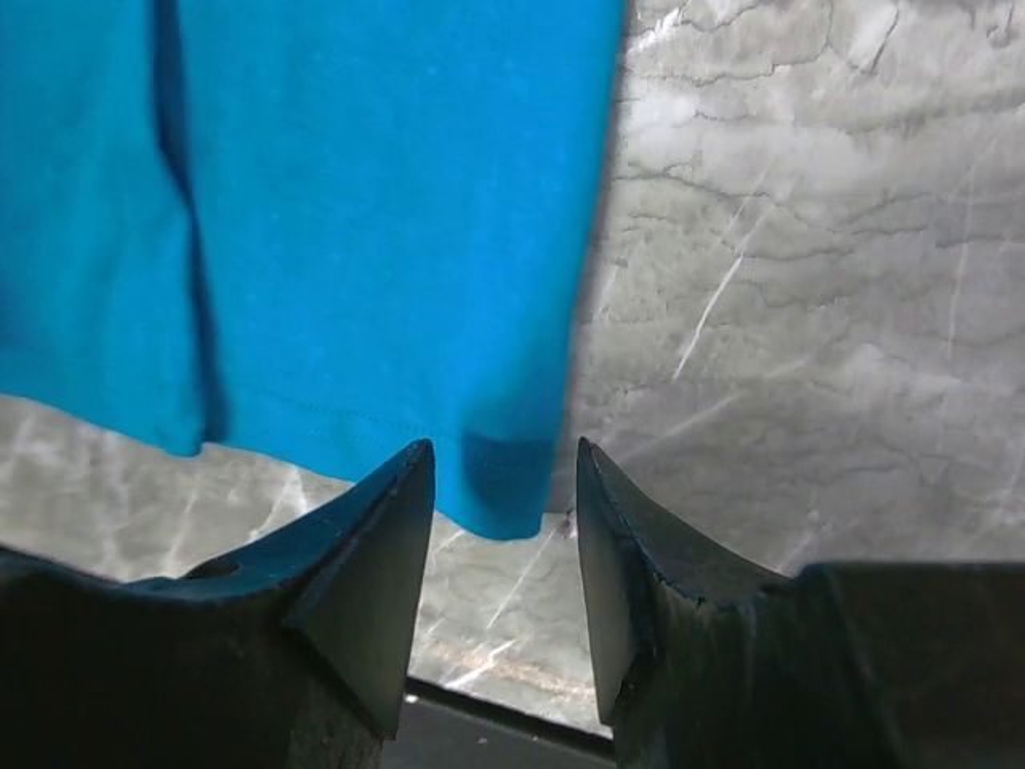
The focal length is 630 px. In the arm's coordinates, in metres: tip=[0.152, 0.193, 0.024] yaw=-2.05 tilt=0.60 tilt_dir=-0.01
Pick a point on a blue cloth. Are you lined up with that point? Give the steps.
Blue cloth: pixel (297, 223)
Where the gripper would land if it went straight down: (514, 443)
Error right in the image ≈ -0.059 m
Error up in the image ≈ 0.051 m
Image right, in the arm's axes = (cos(yaw), sin(yaw)) = (cos(-2.05), sin(-2.05)) = (-0.461, -0.887)
Image up, in the arm's axes = (-sin(yaw), cos(yaw)) = (0.887, -0.461)
Move = error right × image right + error up × image up = -0.059 × (-0.461, -0.887) + 0.051 × (0.887, -0.461) = (0.072, 0.029) m
New position = tip + move = (0.152, 0.193) + (0.072, 0.029) = (0.224, 0.222) m
Distance to move = √(0.072² + 0.029²) = 0.078 m
Lined up (within 0.02 m)? 0.078 ≥ 0.02, so no
